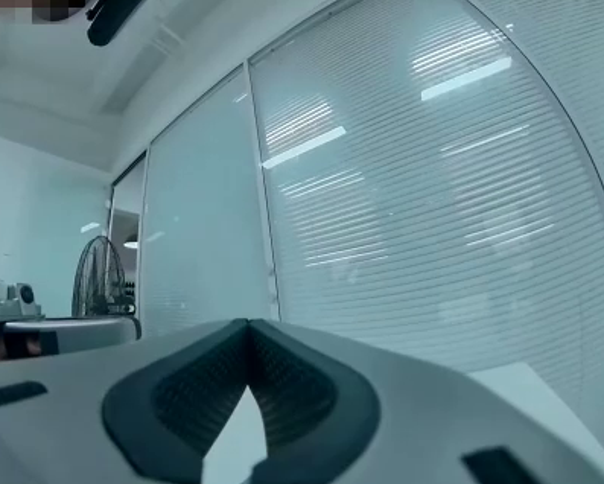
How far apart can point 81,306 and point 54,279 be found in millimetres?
958

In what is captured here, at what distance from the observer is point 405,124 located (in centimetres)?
67.8

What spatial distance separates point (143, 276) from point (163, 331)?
0.412m

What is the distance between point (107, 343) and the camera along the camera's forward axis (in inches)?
5.04

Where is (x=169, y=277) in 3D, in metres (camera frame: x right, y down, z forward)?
(-0.730, 0.221, 1.154)

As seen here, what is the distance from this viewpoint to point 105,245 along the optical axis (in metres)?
0.912

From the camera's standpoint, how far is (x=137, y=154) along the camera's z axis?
156.7 centimetres

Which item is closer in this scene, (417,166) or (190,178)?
(417,166)

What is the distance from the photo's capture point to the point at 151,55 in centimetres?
156.4

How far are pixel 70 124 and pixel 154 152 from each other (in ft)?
4.887

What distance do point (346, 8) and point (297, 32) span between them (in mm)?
278

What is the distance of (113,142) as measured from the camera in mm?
1970

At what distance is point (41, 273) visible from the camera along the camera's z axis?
1.185 meters

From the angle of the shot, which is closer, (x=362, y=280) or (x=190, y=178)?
(x=362, y=280)

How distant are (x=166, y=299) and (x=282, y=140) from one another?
1054 mm

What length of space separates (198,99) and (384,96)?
1167 mm

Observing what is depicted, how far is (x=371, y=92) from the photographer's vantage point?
73.6 cm

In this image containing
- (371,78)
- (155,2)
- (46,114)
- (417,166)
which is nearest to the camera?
(417,166)

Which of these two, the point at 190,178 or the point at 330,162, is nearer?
the point at 330,162

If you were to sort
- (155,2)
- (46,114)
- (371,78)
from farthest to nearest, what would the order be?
(46,114) → (155,2) → (371,78)

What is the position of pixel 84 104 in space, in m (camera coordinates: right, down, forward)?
(-2.508, -1.602, 1.629)

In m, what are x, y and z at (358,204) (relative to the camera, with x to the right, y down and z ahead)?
(0.182, -0.116, 0.741)

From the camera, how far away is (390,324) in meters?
0.663
